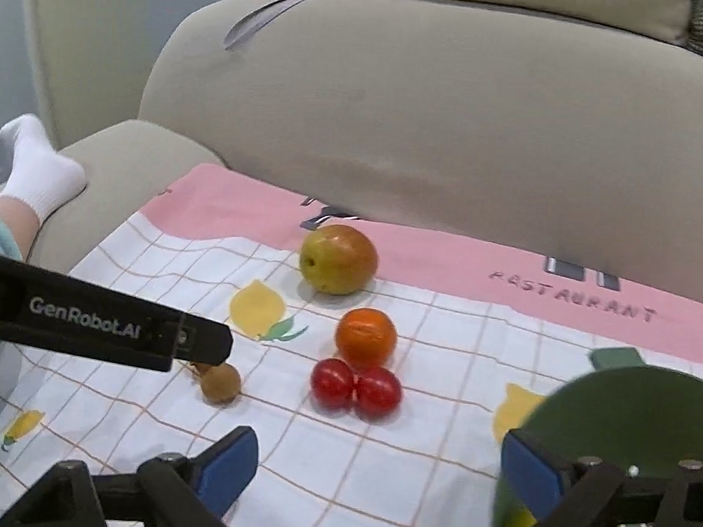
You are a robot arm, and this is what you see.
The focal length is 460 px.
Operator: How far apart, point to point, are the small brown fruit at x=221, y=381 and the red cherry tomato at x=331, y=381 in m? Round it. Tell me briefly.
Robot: roughly 0.08 meters
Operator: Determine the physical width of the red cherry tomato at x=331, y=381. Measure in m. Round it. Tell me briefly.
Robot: I'd put it at 0.03 meters.
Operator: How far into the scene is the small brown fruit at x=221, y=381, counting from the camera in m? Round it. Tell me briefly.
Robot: I'd estimate 0.30 meters.
